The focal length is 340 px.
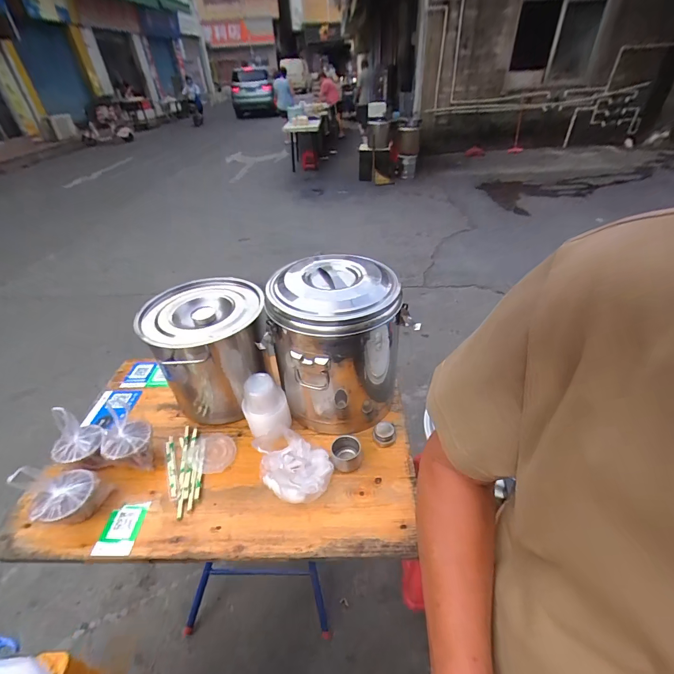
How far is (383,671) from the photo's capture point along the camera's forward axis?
1.104 m

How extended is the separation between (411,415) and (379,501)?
1175 mm

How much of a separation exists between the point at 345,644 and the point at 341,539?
0.758 m

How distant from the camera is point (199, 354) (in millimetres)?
796

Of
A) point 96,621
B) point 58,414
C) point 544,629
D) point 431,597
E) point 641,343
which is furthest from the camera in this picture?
point 96,621

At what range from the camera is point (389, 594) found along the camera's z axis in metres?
1.237

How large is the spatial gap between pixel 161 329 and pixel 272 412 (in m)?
0.338

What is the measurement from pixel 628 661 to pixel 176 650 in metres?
1.426

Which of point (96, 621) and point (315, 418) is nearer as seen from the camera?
point (315, 418)

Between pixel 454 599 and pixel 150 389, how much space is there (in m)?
1.034

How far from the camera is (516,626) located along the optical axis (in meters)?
0.310

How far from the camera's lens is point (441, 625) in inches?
12.95

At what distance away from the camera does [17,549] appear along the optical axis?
2.400 feet

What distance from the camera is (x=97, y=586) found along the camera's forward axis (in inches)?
53.97

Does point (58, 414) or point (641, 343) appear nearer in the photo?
point (641, 343)

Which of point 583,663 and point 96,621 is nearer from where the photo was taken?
point 583,663

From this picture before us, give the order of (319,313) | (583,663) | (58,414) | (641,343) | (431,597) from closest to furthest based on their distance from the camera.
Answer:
(641,343) < (583,663) < (431,597) < (319,313) < (58,414)

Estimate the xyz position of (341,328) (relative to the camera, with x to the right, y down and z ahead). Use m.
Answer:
(0.010, -0.017, 0.716)

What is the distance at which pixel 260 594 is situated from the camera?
1.252 metres

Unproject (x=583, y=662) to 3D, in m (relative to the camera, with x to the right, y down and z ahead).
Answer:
(0.179, 0.236, 0.250)

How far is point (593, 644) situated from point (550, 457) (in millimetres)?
134

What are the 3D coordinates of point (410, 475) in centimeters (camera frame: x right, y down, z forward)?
(17.4, 32.9, 81.8)

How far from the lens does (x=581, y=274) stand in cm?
21.3
